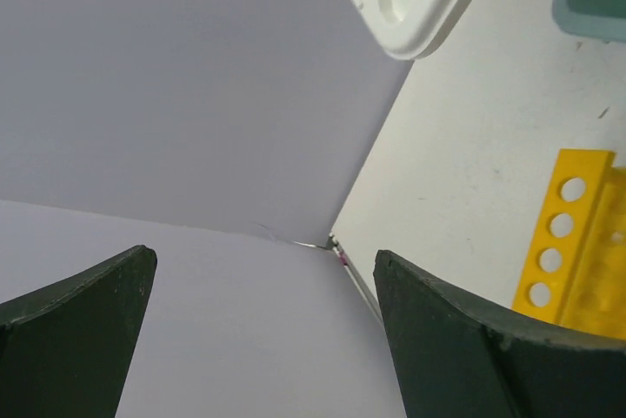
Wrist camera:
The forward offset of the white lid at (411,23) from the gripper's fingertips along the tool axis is 13cm.
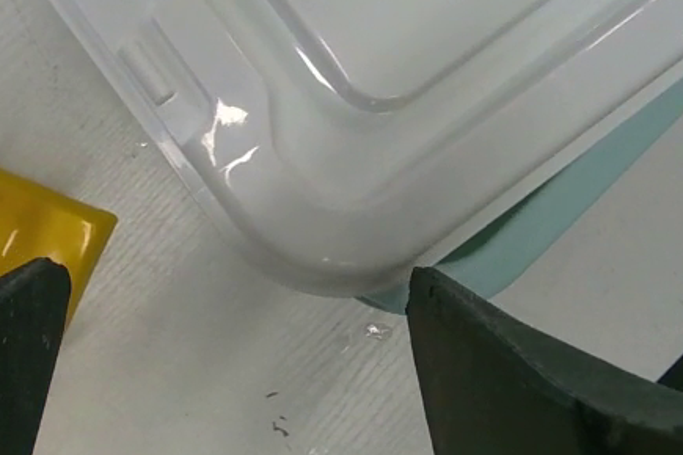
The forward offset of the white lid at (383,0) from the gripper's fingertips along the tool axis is 5cm.
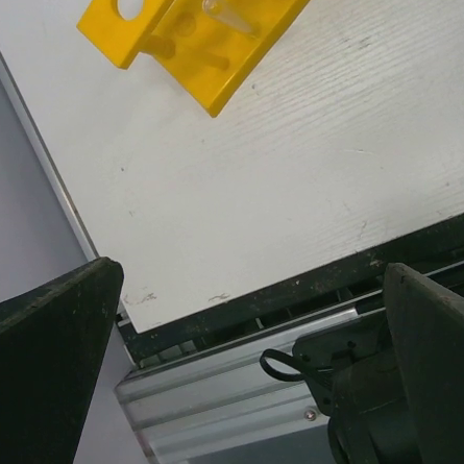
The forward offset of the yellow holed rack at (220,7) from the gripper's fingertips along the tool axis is 17cm.
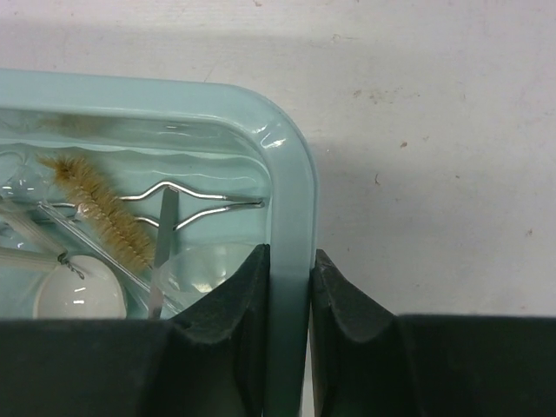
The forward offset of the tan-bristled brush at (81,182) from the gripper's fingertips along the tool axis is 9cm.
